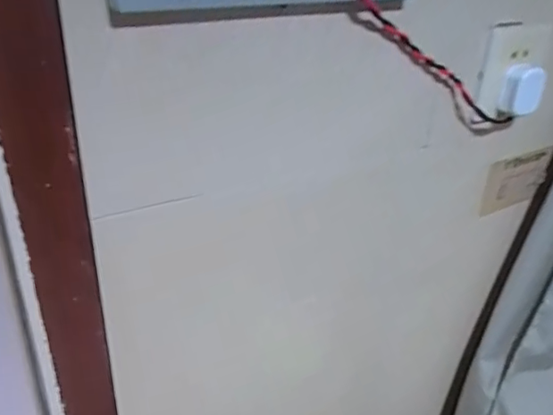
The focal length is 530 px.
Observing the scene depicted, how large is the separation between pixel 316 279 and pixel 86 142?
24.9 cm

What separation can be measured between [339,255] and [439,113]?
161mm

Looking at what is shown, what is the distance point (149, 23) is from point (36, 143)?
0.382ft

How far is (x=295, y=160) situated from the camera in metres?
0.42

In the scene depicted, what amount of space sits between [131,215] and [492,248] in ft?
1.46

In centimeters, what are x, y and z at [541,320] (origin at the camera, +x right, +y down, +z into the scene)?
(31.5, 13.4, 61.9)

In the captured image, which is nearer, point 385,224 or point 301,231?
point 301,231

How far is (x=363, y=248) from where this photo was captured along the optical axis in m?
0.52

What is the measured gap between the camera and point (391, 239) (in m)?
0.53

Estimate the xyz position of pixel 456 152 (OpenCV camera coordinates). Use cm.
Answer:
(17.4, -5.3, 50.6)

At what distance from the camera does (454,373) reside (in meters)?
0.72

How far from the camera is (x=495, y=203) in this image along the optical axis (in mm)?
582

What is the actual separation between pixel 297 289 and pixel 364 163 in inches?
5.49

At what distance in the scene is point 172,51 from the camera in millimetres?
321

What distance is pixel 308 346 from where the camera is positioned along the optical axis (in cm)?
55.2

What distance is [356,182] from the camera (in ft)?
1.54

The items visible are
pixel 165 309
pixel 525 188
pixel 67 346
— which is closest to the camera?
pixel 67 346

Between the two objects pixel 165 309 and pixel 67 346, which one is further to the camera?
pixel 165 309

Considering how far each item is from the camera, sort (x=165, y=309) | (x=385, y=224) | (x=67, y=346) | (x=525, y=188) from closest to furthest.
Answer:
(x=67, y=346), (x=165, y=309), (x=385, y=224), (x=525, y=188)

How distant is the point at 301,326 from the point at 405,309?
142 millimetres

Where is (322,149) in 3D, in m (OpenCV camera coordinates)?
(0.038, -0.047, 0.430)

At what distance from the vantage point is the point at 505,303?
0.63 metres

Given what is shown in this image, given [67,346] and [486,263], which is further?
[486,263]
